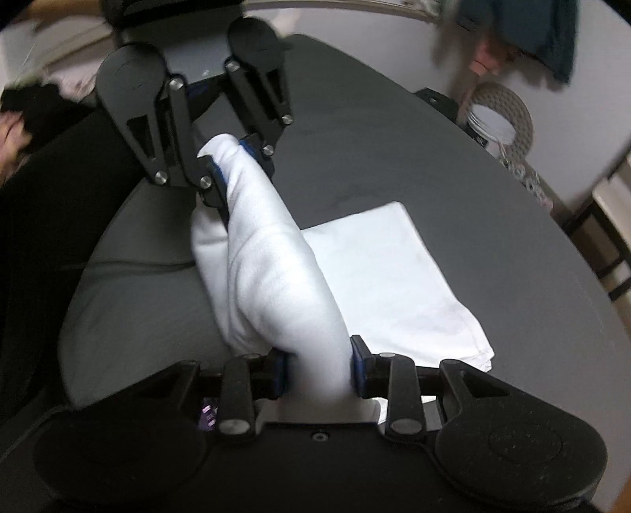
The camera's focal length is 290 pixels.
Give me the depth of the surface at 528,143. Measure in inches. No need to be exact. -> 46 inches.
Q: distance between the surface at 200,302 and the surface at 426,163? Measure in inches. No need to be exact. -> 15 inches.
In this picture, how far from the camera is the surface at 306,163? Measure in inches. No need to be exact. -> 15 inches.
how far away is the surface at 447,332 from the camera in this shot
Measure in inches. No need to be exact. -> 11 inches.
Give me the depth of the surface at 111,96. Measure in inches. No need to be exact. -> 4 inches.
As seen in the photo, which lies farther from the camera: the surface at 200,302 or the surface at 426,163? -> The surface at 426,163.
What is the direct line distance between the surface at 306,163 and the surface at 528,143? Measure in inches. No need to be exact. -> 58 inches.
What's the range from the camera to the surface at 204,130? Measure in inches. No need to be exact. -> 16 inches.
